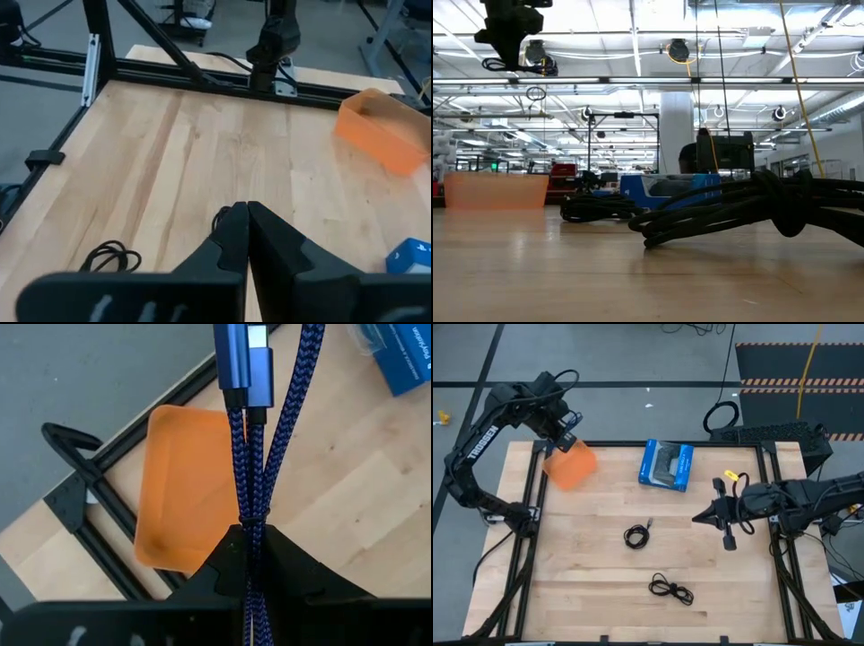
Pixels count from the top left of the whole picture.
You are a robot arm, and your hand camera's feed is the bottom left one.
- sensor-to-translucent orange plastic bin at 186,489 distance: 39.4 cm
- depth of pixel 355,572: 37.0 cm
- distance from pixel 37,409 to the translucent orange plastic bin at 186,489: 120.0 cm
